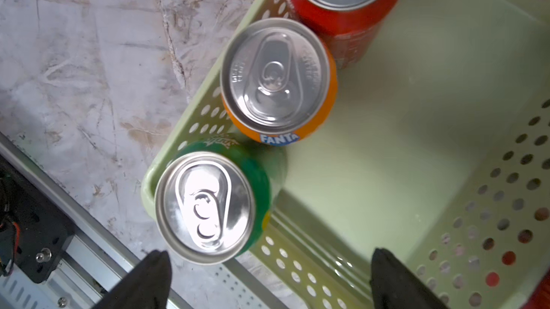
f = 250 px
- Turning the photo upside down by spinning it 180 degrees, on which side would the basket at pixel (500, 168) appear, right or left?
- Left.
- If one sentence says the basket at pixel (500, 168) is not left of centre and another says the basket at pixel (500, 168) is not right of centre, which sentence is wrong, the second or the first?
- The second.
